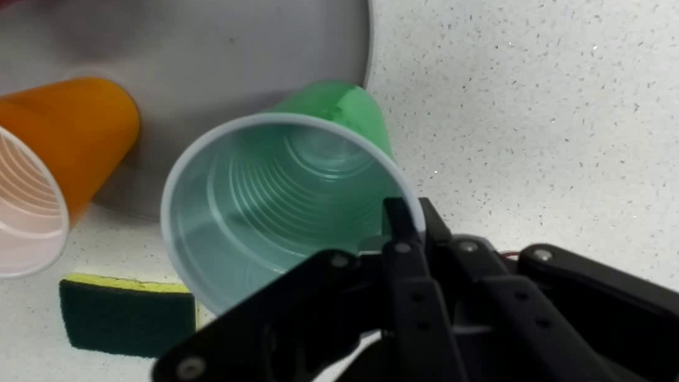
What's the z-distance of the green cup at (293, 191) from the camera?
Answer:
About 21.8 cm from the camera.
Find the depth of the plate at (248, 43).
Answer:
I'd estimate 28.5 cm.
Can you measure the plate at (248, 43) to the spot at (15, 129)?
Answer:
About 14.0 cm.
